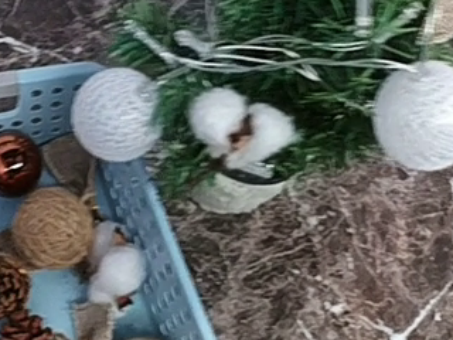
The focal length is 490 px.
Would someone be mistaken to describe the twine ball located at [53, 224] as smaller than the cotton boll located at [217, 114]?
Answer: Yes
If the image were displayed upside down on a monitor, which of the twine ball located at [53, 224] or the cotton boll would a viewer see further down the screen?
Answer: The cotton boll
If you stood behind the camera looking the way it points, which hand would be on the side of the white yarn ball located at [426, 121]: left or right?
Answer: Right
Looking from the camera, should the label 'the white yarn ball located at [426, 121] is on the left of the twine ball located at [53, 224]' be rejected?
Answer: Yes
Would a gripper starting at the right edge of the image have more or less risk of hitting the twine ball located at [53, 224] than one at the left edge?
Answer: Less
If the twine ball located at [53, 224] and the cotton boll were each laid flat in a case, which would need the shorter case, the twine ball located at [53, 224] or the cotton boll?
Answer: The cotton boll
